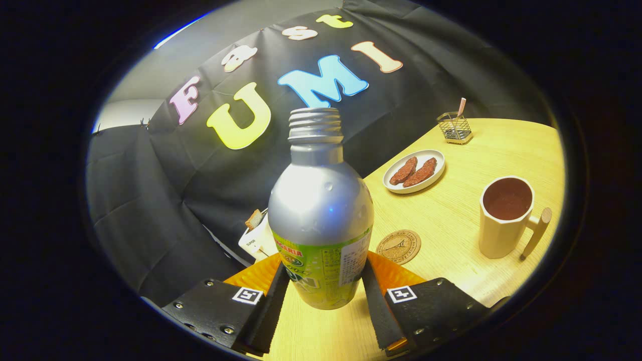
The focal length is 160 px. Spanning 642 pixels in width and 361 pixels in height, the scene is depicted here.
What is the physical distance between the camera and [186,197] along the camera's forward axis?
639 mm

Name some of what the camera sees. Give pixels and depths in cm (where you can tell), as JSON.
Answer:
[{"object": "uncapped silver juice bottle", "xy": [321, 210], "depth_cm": 7.4}, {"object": "cork coaster", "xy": [398, 246], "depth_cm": 25.2}, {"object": "cream cup", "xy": [506, 216]}, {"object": "wooden table", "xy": [451, 220], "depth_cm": 21.7}]

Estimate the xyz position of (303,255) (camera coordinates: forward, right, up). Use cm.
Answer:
(8.2, -1.3, -4.3)

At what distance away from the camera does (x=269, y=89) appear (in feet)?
1.800

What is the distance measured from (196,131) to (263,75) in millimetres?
431

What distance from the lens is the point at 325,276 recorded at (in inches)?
3.55

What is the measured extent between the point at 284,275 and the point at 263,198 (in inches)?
24.61

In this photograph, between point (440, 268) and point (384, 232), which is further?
point (384, 232)

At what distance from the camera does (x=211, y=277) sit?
1.765 feet

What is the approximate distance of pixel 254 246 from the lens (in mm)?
347

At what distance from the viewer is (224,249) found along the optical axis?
72.0 cm

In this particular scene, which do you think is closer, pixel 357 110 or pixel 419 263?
pixel 419 263

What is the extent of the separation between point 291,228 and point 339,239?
0.024 metres

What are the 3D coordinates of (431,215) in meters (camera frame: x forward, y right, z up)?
(0.263, 0.200, -0.063)

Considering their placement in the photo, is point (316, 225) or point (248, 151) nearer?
point (316, 225)

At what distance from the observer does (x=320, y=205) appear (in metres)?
0.075

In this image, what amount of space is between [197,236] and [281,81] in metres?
0.937

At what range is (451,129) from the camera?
0.414 m
